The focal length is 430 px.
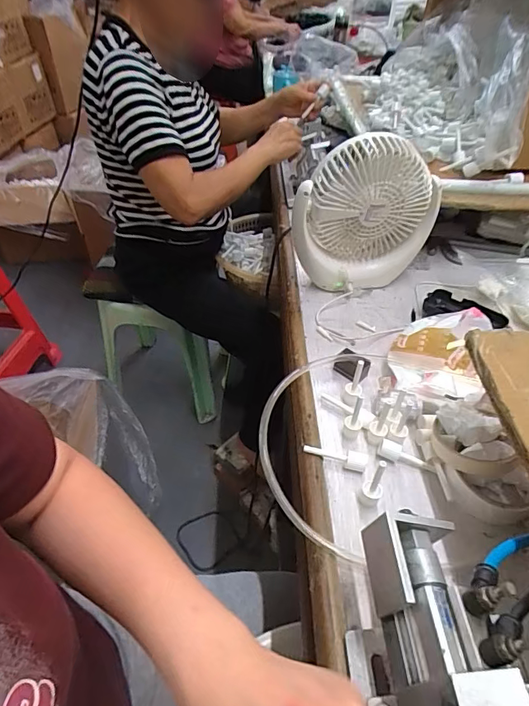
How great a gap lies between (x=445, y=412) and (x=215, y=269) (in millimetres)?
714

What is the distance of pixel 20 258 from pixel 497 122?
5.869 ft

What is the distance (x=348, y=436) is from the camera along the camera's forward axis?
47.5 cm

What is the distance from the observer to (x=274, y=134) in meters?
0.831

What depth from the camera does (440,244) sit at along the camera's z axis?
2.588 feet

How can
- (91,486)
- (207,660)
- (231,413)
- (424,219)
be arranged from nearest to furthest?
(207,660)
(91,486)
(424,219)
(231,413)

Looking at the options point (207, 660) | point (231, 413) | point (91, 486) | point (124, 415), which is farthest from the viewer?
point (231, 413)

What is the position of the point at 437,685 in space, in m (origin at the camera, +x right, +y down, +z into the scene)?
(0.098, 0.189, 0.245)

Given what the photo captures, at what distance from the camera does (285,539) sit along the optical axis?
0.949m

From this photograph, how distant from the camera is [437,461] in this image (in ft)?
1.460

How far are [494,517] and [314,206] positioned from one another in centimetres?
41.5

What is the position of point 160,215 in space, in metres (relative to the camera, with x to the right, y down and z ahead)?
(-0.209, -0.277, 0.871)

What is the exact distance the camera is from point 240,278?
3.337 ft

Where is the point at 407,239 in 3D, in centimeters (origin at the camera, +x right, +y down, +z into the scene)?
(21.0, -16.6, 63.1)

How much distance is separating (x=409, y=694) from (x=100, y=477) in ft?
0.819

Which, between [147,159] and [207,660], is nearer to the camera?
[207,660]

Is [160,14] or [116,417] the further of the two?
[116,417]

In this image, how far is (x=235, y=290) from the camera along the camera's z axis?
3.434 feet

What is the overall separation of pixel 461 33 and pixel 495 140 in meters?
0.294

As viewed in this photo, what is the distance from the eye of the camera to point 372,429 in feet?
1.527

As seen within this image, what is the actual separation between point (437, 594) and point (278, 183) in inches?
32.30

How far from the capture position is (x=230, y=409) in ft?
4.456

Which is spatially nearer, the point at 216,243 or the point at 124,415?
the point at 124,415
